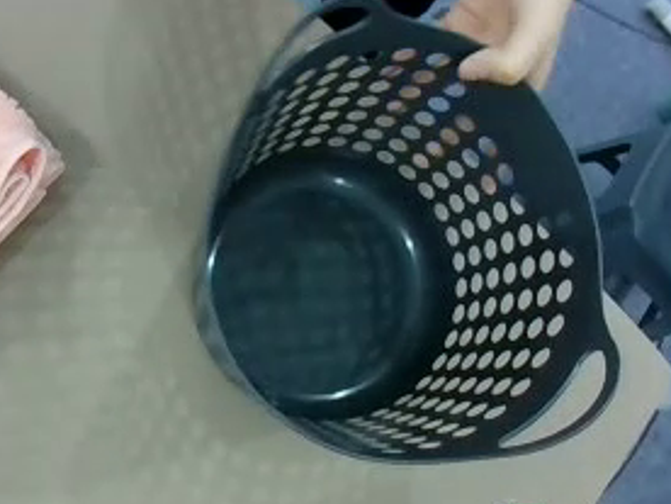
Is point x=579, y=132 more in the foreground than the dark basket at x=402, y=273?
No
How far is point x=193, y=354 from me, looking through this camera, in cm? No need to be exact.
Approx. 64 cm
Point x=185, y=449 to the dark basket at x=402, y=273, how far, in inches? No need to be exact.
Approx. 8 in
